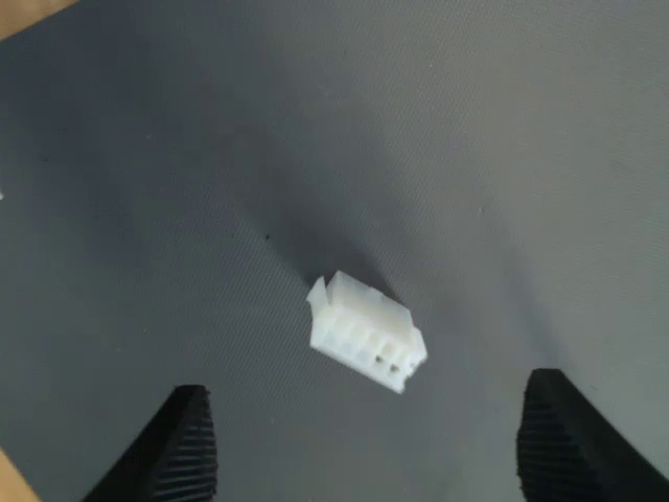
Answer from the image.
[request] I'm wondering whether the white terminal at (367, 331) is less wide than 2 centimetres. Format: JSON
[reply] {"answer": false}
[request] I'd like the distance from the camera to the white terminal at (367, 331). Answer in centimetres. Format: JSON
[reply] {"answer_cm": 14.4}
